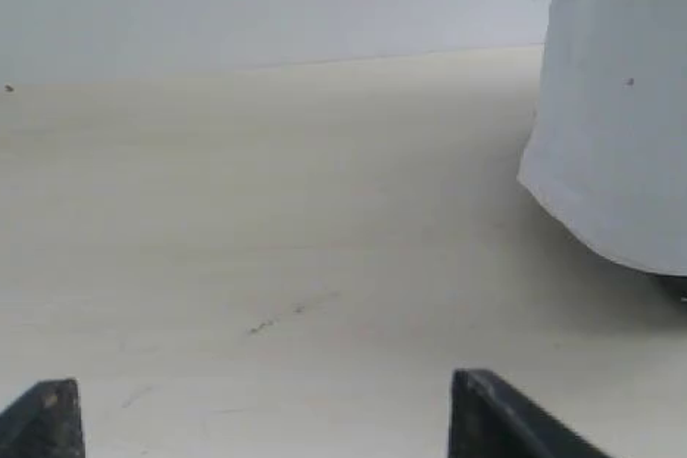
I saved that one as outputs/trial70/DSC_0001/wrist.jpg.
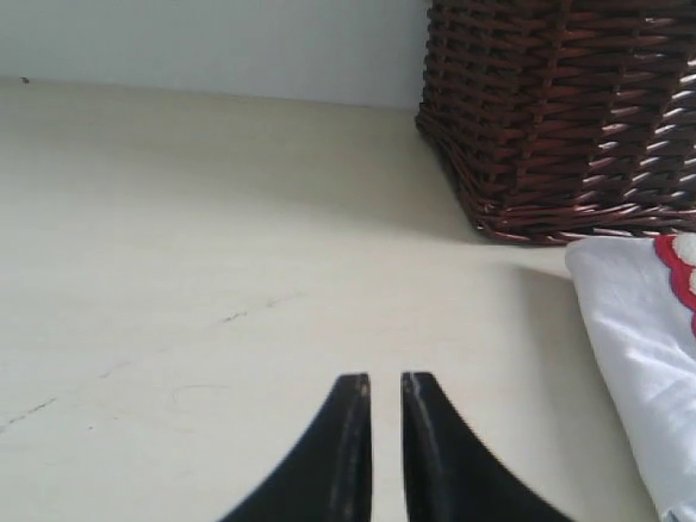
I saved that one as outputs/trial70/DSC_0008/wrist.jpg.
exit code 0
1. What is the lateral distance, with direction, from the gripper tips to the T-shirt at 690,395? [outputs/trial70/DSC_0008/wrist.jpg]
16.7 cm right
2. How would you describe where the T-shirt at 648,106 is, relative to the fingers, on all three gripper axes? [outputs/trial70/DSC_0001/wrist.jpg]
16.8 cm right, 1.2 cm up, 21.4 cm forward
